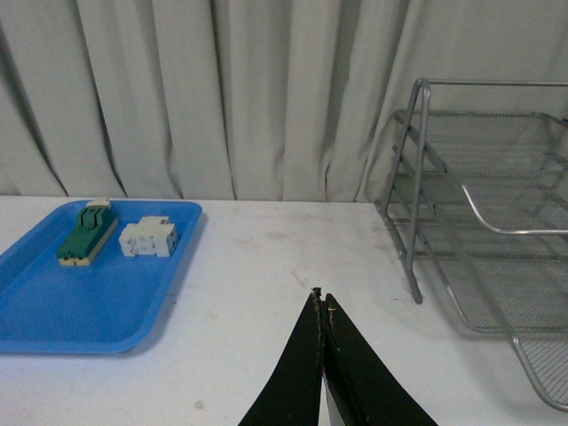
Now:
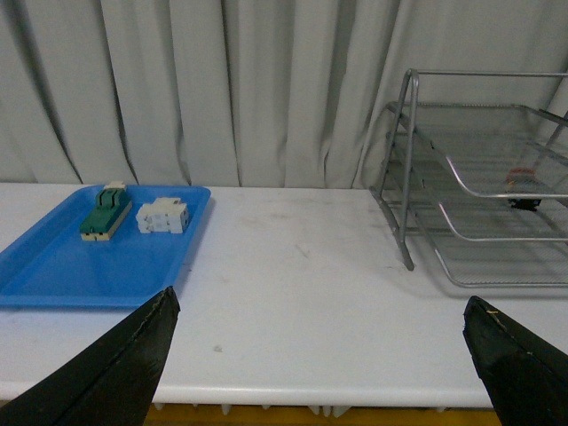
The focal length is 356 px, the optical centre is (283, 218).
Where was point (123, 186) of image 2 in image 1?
[107, 203]
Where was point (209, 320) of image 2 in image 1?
[193, 367]
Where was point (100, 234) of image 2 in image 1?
[80, 259]
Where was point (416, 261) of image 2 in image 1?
[425, 292]
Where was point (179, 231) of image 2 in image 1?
[166, 254]
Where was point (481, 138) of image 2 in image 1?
[497, 150]
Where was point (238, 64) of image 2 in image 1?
[230, 70]
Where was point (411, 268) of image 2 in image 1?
[419, 301]
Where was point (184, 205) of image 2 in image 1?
[171, 225]
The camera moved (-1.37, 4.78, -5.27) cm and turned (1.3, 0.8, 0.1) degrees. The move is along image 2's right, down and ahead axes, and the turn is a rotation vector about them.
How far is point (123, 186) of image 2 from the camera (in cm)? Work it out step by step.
Match in image 1: (107, 203)
Lens distortion: small
Without the rotation = (107, 203) rotated by (-1.3, -0.8, -0.1) degrees = (101, 211)
Shift in y = 211 - 186 = 25 px
Pixels from centre = 211 - 218 = -7 px
Depth = (focal length · move down - pixels from centre · move ahead) / shift = (356 · 4.78 - (-7) · (-5.27)) / 25 = (1701.68 - 36.89) / 25 = 1664.79 / 25 = 66.6 cm
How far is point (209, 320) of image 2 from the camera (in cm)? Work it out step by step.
Match in image 1: (193, 367)
Lens distortion: small
Without the rotation = (193, 367) rotated by (-1.3, -0.8, -0.1) degrees = (187, 377)
Shift in y = 377 - 320 = 57 px
Pixels from centre = 377 - 218 = 159 px
Depth = (focal length · move down - pixels from centre · move ahead) / shift = (356 · 4.78 - 159 · (-5.27)) / 57 = (1701.68 - (-837.93)) / 57 = 2539.61 / 57 = 44.6 cm
